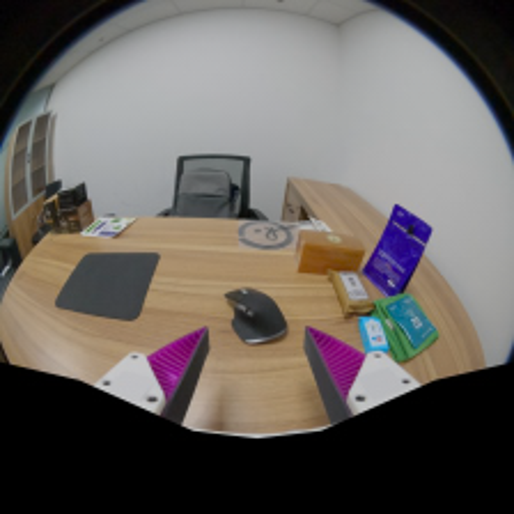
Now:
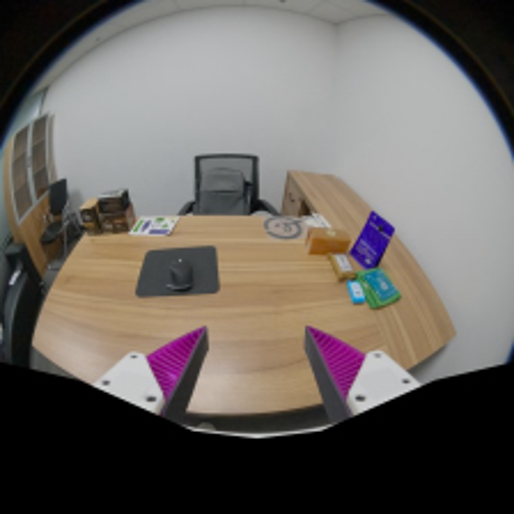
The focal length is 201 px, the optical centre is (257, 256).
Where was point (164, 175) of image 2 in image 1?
[155, 183]
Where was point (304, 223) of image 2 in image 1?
[296, 229]
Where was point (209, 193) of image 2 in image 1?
[189, 197]
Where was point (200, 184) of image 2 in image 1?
[179, 186]
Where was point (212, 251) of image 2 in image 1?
[154, 259]
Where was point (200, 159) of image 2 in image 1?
[184, 160]
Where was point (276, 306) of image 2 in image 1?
[221, 359]
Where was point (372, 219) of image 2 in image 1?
[397, 216]
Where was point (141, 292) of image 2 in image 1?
[60, 300]
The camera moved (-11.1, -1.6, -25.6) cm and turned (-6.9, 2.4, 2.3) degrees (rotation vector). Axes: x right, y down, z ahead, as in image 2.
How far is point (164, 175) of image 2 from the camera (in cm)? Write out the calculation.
Match in image 1: (155, 183)
Lens distortion: too large to triangulate
Estimated depth ≈ 169.6 cm
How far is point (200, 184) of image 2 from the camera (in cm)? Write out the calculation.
Match in image 1: (179, 186)
Lens distortion: too large to triangulate
Estimated depth ≈ 115.5 cm
